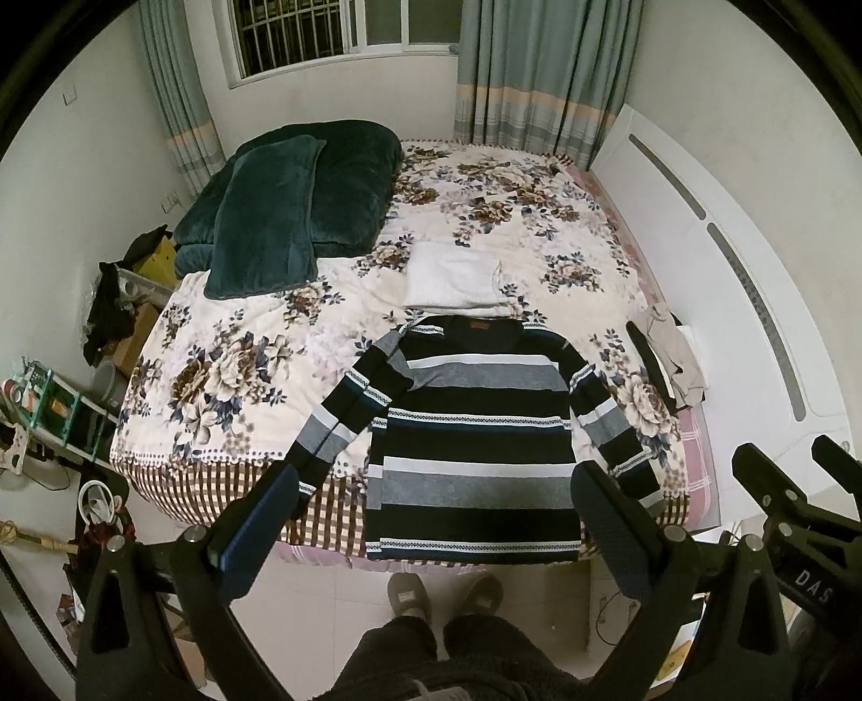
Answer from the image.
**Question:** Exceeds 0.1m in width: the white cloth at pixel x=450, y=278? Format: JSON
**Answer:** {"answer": true}

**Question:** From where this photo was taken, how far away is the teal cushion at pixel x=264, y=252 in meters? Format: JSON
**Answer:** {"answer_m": 0.897}

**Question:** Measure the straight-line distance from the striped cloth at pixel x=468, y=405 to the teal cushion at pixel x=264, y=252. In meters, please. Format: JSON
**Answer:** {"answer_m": 0.771}

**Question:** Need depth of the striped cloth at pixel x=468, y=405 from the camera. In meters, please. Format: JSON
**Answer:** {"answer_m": 0.744}

